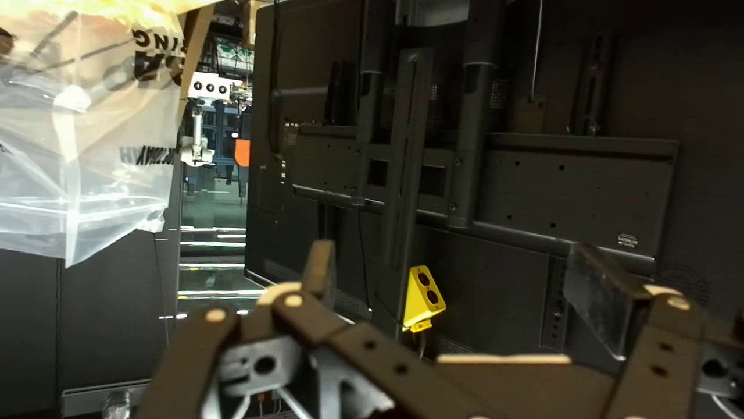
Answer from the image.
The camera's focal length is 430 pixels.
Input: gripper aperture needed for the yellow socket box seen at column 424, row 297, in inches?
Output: The yellow socket box seen at column 424, row 297: about 3.0 in.
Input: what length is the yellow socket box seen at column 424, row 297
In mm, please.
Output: I make the yellow socket box seen at column 424, row 297 about 116 mm.
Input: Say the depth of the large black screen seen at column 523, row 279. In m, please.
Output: That's 0.715 m.
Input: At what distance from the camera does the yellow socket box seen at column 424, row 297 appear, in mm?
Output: Looks like 806 mm.
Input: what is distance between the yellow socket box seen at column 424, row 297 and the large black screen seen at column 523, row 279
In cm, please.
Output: approx 18.7 cm
